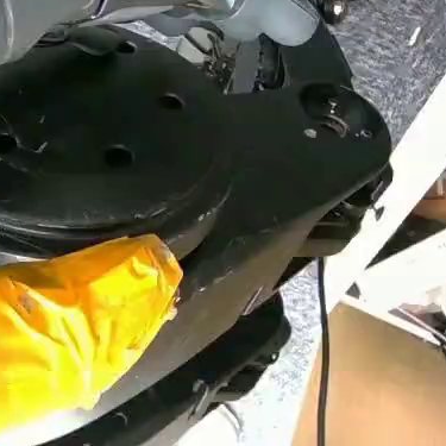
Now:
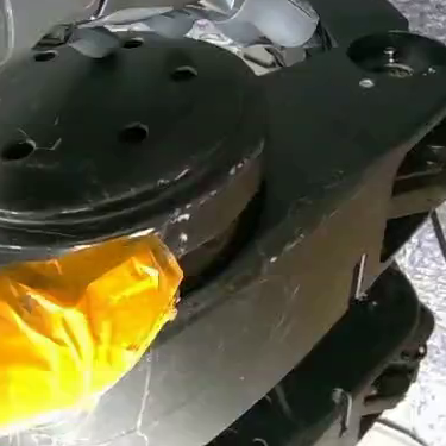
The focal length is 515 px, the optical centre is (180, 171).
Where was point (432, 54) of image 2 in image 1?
[367, 118]
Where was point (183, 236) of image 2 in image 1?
hidden
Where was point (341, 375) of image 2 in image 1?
[201, 367]
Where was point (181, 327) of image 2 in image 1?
hidden
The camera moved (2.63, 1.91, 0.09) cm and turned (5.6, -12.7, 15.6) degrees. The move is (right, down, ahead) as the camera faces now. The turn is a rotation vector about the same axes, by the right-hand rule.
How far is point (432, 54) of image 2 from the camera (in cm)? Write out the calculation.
In image 1: (367, 118)
Lens distortion: small
Without the rotation = (367, 118) rotated by (-5.6, 12.7, -15.6) degrees = (488, 95)
Disparity in x = 488 - 432 = 56 px
Pixels from centre = 488 - 180 = 308 px
Depth = (focal length · move right - pixels from centre · move ahead) / disparity = (515 · 2.63 - 308 · 0.09) / 56 = (1354.45 - 27.72) / 56 = 1326.73 / 56 = 23.7 cm
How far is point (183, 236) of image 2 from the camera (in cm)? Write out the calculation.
In image 1: hidden, so can't triangulate
Depth ≈ 12.2 cm
